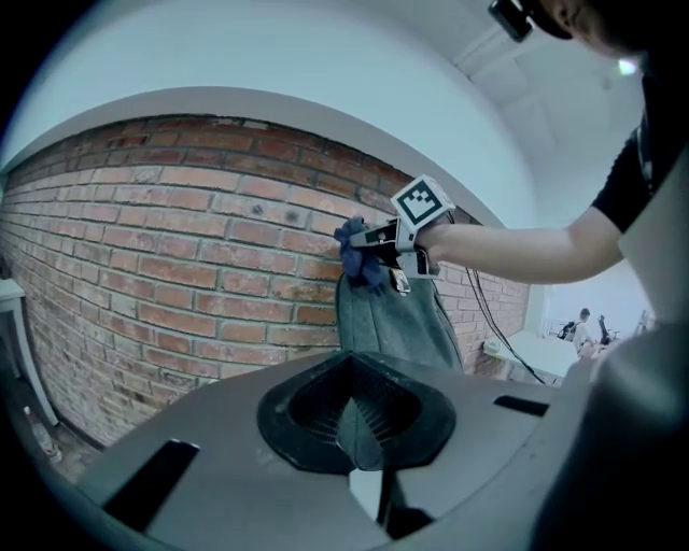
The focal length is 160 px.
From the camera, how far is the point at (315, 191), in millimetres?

393 mm

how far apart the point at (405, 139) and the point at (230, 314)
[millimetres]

599 mm

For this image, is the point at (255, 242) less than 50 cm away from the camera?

yes

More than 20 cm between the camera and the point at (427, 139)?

yes

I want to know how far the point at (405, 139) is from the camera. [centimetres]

32 cm

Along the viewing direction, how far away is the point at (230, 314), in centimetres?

33 cm

